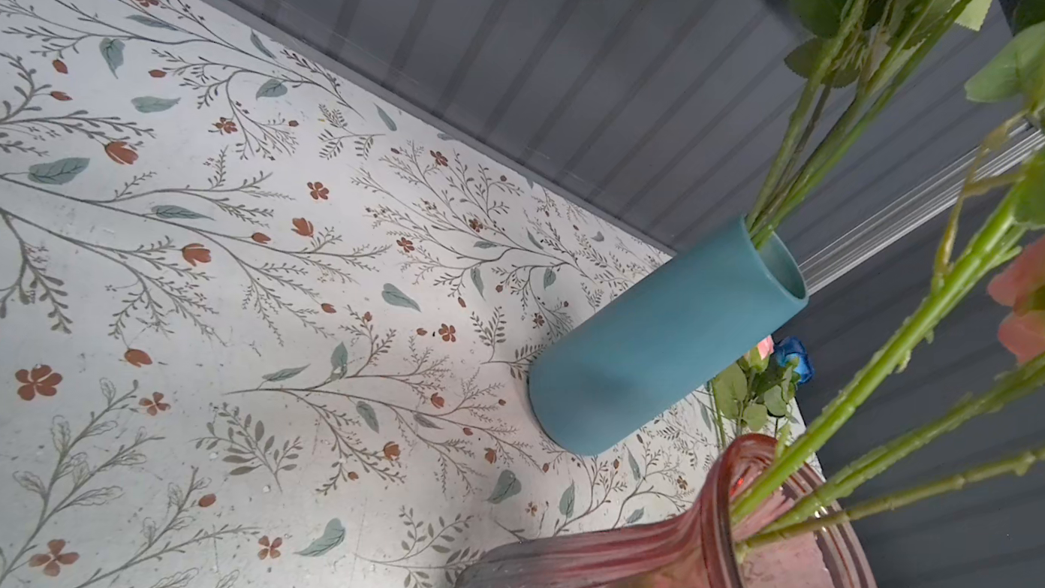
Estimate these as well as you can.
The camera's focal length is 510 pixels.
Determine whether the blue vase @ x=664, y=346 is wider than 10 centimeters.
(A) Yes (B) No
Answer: B
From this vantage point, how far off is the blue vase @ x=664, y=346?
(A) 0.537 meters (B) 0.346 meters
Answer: B
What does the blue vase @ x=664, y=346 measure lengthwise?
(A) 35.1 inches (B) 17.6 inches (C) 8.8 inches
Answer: C
